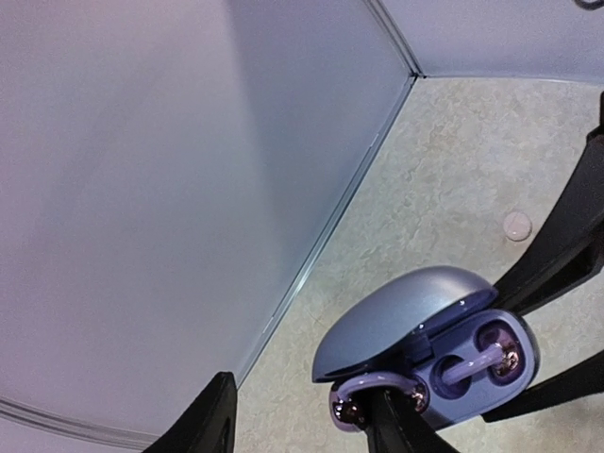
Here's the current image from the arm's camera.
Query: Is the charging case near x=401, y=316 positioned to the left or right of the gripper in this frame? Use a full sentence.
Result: Aligning the TCP with the charging case near x=401, y=316 requires a shift to the right.
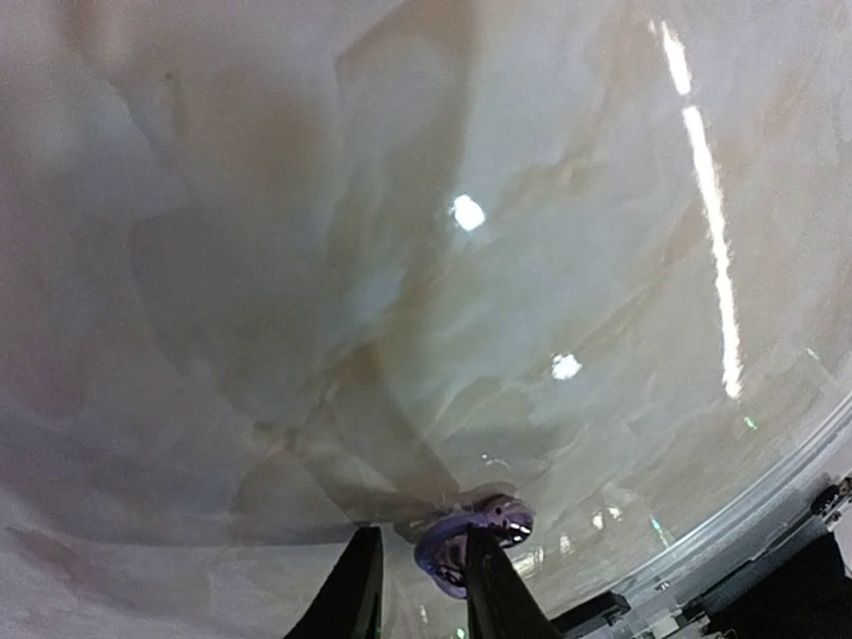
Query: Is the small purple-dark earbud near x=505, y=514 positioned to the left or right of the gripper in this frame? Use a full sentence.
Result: Aligning the TCP with the small purple-dark earbud near x=505, y=514 requires a shift to the right.
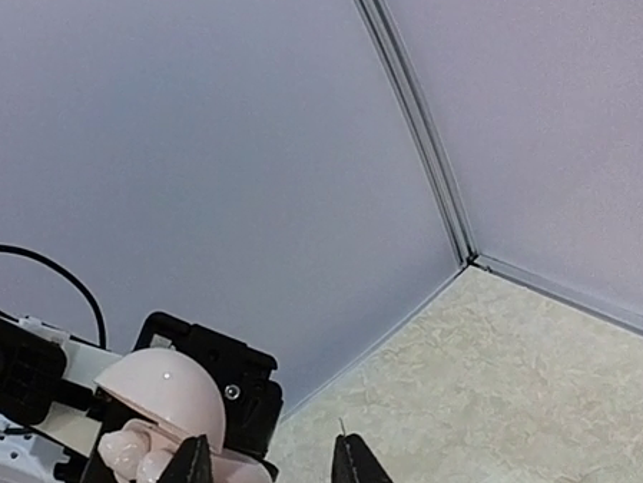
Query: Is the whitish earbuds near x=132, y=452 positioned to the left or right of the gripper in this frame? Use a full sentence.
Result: Aligning the TCP with the whitish earbuds near x=132, y=452 requires a shift to the left.
